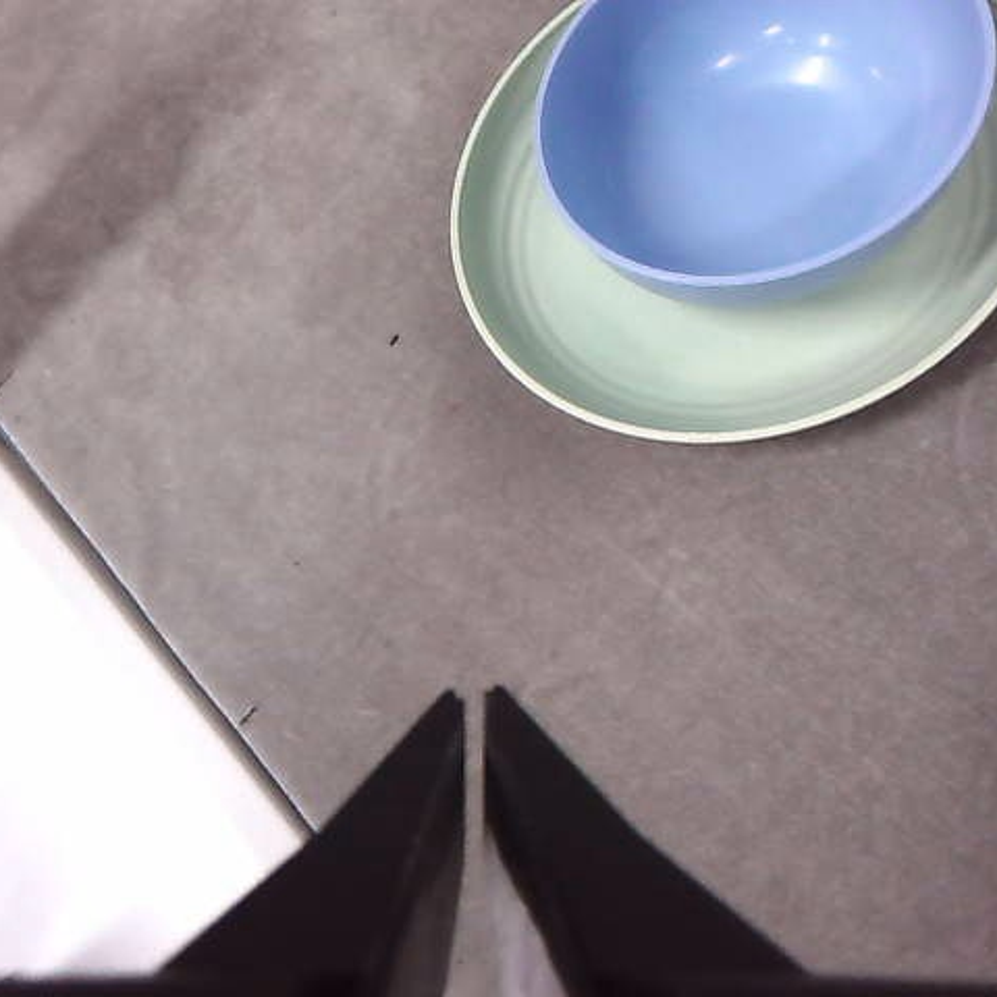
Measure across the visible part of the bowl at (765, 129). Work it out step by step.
Actual size: about 12.8 cm
Edges: (539, 151), (966, 151)
Apparent size = 966 - 539 = 427 px
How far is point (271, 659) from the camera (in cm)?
35.7
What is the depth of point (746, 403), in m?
0.310
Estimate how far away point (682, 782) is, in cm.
29.2
